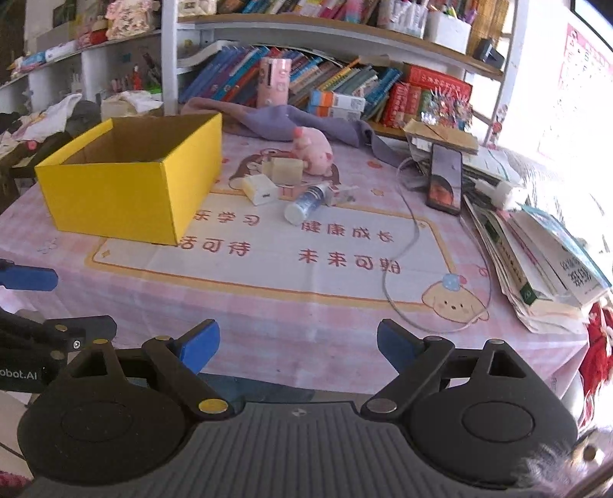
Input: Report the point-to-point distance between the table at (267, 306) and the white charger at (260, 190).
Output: The distance separating the table and the white charger is roughly 19.8 cm.
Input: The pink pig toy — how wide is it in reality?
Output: The pink pig toy is approximately 7.7 cm in width.
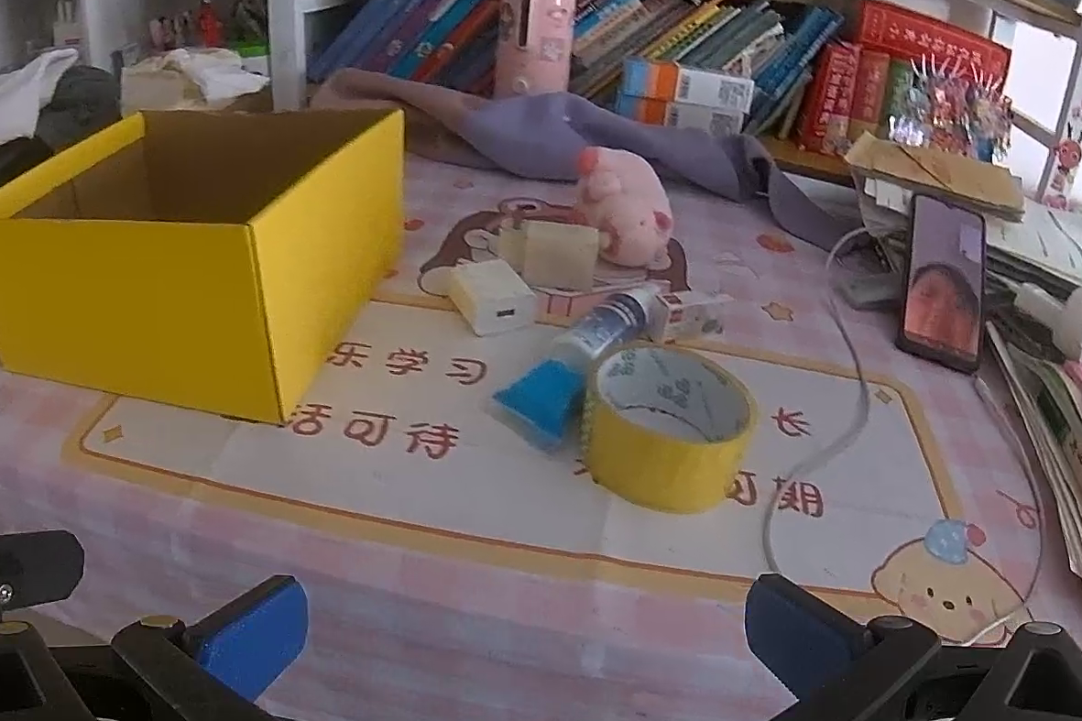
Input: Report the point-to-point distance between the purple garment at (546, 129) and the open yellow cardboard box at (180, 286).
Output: The distance separating the purple garment and the open yellow cardboard box is roughly 43.9 cm.
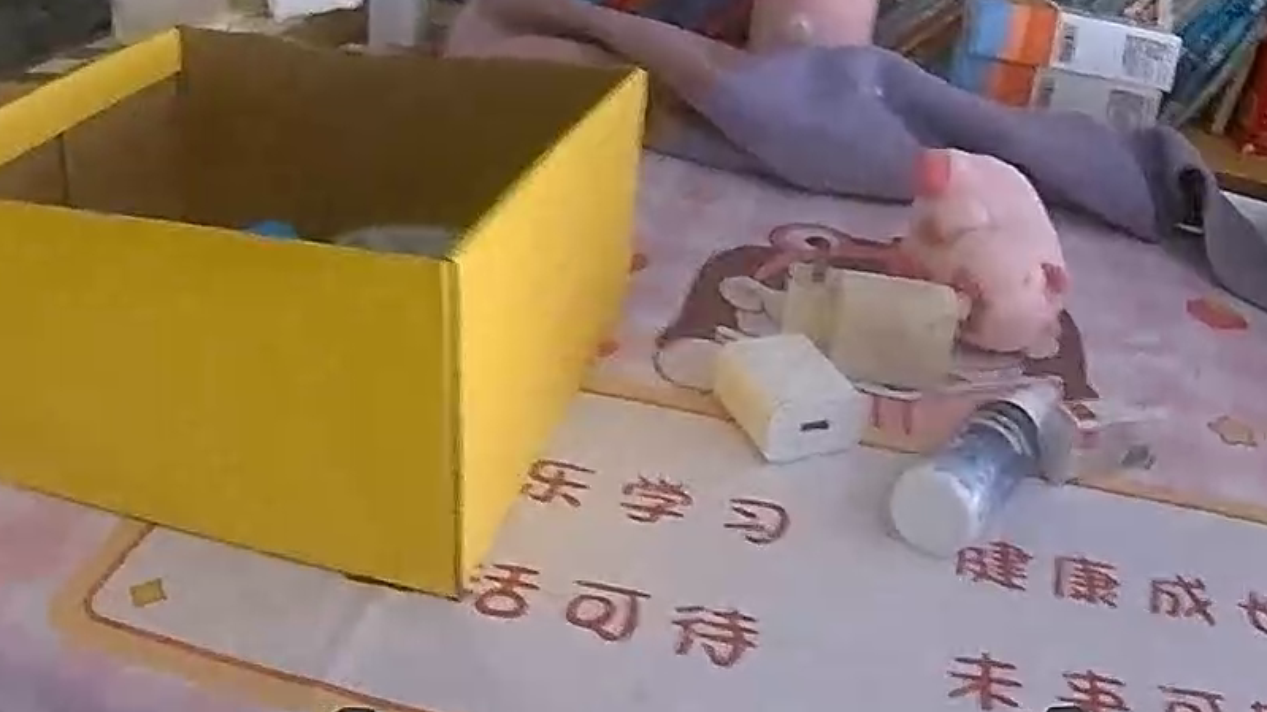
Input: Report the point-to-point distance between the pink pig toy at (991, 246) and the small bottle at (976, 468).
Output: The distance separating the pink pig toy and the small bottle is roughly 15.6 cm.
